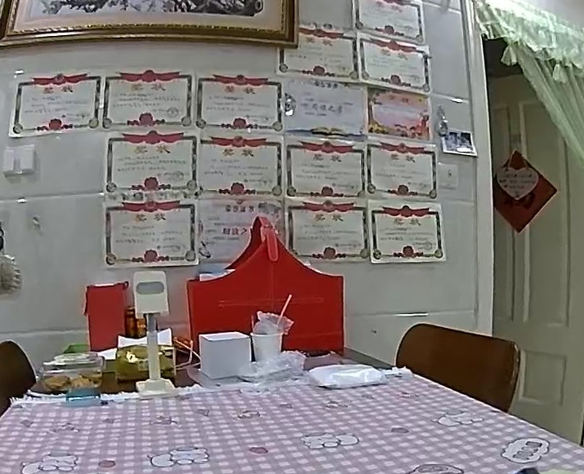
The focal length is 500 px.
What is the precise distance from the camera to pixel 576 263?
7.067ft

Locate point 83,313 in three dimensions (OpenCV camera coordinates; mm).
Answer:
(-599, 200, 1350)

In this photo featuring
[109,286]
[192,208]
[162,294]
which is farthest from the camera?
[192,208]

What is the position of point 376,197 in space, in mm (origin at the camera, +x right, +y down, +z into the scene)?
(270, -131, 1622)

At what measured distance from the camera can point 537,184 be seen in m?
2.317

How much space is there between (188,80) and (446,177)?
915mm

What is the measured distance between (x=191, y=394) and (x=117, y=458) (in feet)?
1.067

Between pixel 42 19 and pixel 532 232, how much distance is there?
230.2 cm

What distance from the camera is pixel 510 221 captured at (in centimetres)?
243.5

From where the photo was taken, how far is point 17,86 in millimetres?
1324

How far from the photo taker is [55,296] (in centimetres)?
132.8

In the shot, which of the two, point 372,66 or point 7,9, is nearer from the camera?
point 7,9

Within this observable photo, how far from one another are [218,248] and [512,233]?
164.2cm

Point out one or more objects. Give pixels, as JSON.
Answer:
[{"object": "red bag", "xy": [264, 307]}]

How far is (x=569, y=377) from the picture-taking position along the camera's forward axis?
213.2cm

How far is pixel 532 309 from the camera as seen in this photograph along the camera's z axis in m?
2.316

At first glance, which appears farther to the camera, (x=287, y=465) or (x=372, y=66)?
(x=372, y=66)

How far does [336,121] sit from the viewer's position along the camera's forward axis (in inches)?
62.82
